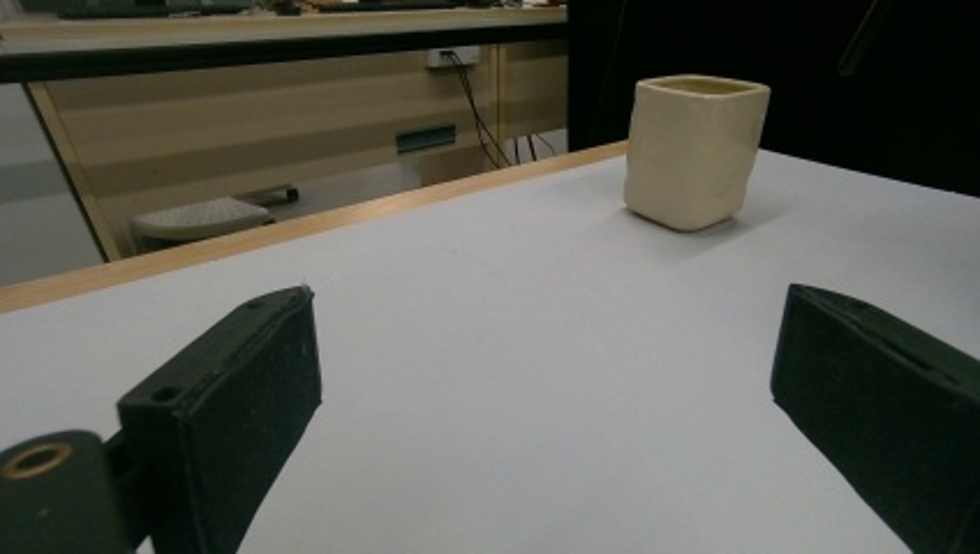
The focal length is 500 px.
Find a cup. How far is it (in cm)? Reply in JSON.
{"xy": [694, 148], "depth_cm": 36.6}
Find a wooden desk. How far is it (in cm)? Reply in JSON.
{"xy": [287, 105], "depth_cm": 130.8}
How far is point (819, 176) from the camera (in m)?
0.522
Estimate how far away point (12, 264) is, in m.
1.105
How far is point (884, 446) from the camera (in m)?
0.073
